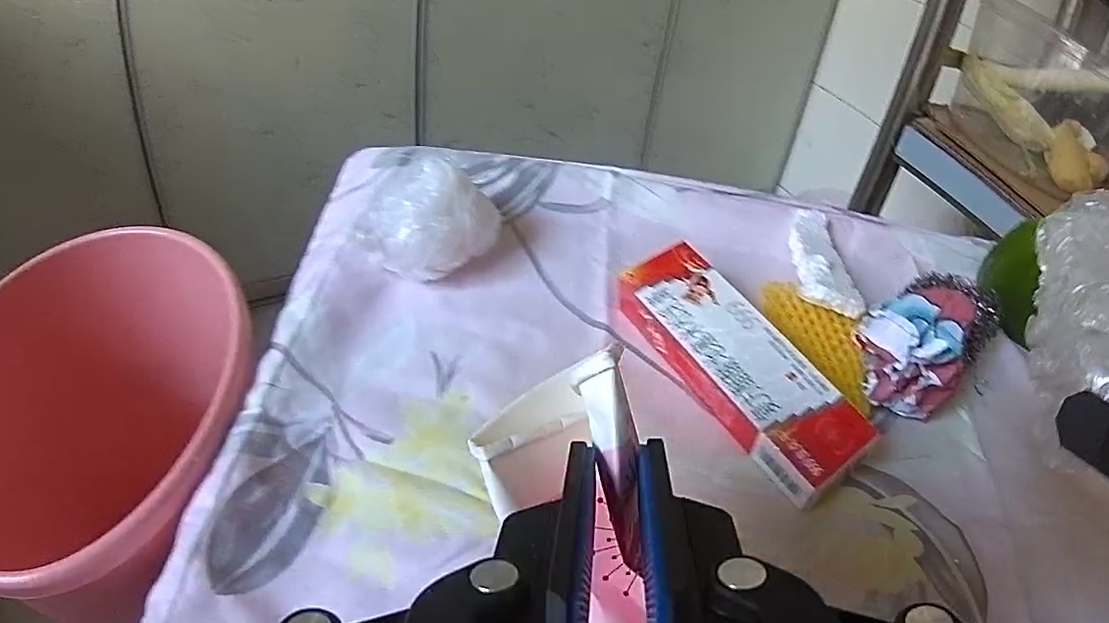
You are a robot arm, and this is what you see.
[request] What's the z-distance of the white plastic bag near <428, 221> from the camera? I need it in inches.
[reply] 10.6 inches.
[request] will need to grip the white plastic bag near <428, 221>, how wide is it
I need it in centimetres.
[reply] 5.9 centimetres.
